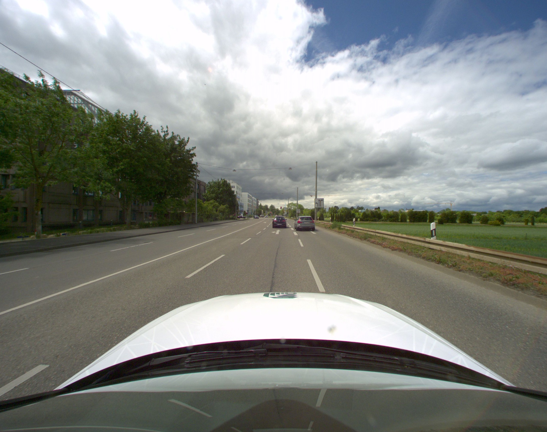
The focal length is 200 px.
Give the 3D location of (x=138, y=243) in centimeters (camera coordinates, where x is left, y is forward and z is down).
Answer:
(795, 1169, 165)

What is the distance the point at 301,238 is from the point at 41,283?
449 inches

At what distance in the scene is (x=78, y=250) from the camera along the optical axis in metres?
9.66

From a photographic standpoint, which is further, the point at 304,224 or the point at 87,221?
the point at 87,221

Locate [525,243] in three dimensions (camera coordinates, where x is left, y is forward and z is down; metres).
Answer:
(-25.86, 21.35, 2.97)

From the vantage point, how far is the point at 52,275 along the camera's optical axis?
5.39 meters

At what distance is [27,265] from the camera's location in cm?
672

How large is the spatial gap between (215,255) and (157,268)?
2.17 metres

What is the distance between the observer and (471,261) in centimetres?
511

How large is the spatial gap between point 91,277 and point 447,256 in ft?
31.4

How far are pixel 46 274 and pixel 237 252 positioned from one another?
5467 millimetres

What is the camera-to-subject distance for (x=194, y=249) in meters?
9.48

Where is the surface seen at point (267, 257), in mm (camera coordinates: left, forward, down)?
(361, 7462, 1539)

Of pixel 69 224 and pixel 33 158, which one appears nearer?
pixel 33 158

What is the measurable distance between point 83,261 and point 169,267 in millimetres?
3811

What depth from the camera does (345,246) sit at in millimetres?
9695

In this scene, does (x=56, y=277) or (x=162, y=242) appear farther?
(x=162, y=242)

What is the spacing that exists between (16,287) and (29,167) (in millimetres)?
14514

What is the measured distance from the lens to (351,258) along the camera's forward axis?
7.08 m

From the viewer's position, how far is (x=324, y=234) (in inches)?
635

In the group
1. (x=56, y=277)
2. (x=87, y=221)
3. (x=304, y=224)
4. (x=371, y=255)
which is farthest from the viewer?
(x=87, y=221)

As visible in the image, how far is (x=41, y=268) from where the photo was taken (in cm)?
611

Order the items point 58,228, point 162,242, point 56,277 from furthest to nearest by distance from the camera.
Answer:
1. point 58,228
2. point 162,242
3. point 56,277
